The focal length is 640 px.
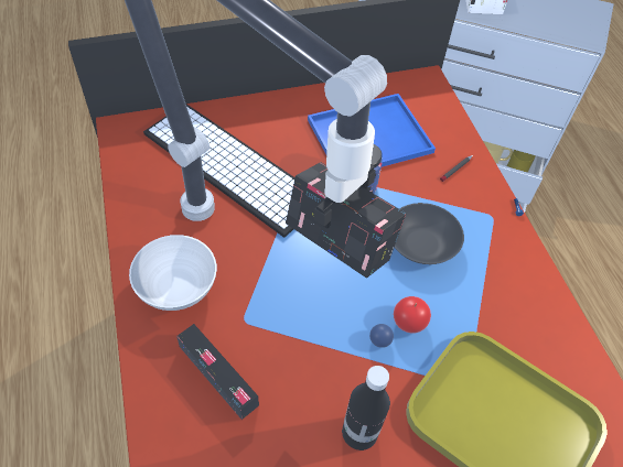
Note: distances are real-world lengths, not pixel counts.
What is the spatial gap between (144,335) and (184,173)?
0.316 m

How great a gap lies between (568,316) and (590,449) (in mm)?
253

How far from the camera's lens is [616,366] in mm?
2081

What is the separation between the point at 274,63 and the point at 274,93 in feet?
0.270

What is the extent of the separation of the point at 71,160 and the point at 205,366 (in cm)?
170.3

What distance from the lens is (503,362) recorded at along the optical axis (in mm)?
1150

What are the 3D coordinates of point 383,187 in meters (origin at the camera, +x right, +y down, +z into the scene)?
(0.154, -0.099, 1.388)

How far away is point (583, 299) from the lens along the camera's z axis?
7.303 ft

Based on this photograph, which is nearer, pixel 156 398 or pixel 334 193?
pixel 334 193

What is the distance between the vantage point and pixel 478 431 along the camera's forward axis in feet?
3.520

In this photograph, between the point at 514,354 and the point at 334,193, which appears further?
the point at 514,354

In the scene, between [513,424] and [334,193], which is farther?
[513,424]

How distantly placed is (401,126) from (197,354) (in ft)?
2.424

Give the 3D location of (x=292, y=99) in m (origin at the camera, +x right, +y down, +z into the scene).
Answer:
(-0.047, -0.324, 1.542)

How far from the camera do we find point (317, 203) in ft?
3.112

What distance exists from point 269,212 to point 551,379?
2.013ft

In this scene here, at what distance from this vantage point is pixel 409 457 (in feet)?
3.425

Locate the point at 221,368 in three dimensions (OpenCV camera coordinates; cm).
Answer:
(-15.4, 22.9, 107.1)

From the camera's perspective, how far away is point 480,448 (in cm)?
105.5

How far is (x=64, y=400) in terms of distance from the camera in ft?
6.269

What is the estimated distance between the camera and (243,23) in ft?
4.544
